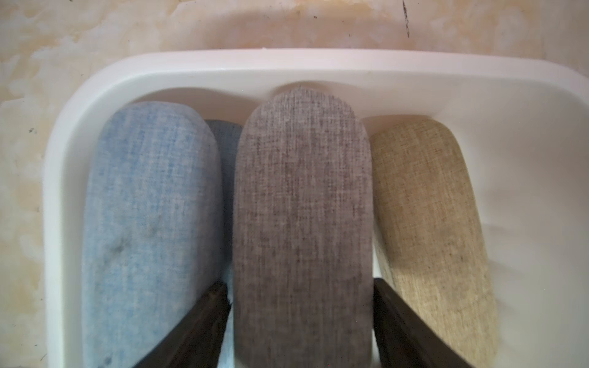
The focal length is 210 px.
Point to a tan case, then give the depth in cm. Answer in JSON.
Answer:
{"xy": [430, 222], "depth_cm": 12.0}

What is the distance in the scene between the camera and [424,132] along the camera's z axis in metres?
0.119

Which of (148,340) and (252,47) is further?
(252,47)

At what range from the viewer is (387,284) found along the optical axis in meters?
0.089

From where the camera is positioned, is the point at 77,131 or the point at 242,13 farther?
the point at 242,13

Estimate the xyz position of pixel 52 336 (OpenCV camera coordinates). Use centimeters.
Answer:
(-10.8, 6.4, 9.2)

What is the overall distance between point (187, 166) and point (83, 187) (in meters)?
0.050

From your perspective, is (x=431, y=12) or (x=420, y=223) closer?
(x=420, y=223)

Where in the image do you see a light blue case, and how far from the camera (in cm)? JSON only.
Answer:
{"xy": [149, 222], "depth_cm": 8.2}

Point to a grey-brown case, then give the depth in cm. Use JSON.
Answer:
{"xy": [303, 222], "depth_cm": 8.1}

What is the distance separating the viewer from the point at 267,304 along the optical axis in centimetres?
7.9

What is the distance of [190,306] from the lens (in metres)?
0.082

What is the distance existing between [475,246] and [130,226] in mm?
181

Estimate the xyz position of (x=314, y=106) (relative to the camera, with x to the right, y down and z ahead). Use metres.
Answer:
(0.008, -0.030, 0.087)

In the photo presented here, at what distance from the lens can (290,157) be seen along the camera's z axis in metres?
0.082

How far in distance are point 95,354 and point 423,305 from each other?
0.165 meters

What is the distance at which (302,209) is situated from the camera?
0.081 metres

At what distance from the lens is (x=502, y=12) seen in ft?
0.510

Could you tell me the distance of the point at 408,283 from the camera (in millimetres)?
127

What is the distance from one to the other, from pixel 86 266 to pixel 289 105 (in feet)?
0.349
